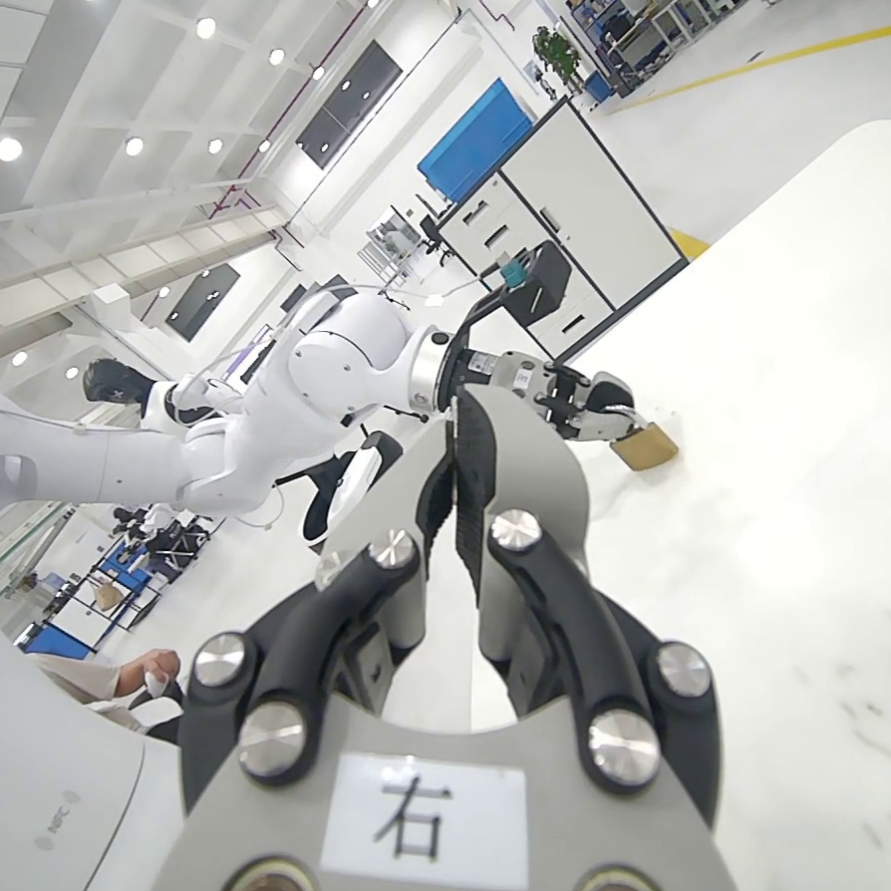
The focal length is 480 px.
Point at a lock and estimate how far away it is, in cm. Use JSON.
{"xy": [645, 446], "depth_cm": 38.6}
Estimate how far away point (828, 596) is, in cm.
22.7
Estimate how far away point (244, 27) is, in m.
4.849
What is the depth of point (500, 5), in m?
5.474
